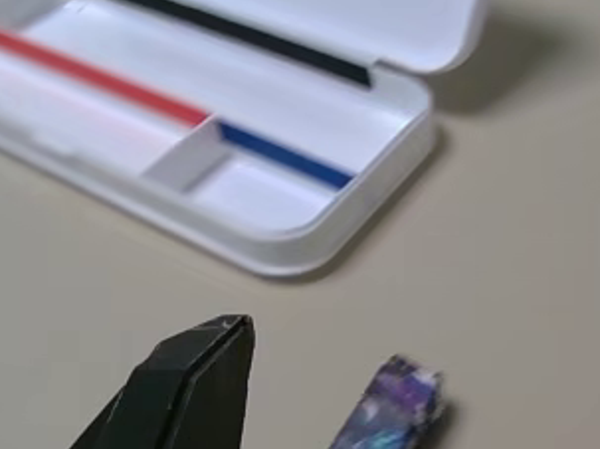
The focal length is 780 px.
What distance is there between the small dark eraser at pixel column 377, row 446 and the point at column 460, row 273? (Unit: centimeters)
6.7 cm

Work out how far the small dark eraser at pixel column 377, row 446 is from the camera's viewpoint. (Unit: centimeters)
16.8 cm

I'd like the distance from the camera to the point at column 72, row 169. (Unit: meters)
0.261 m

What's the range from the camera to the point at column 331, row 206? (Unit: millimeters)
222 mm

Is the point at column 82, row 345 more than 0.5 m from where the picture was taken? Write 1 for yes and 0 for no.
0

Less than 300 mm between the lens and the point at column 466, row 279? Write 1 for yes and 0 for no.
1

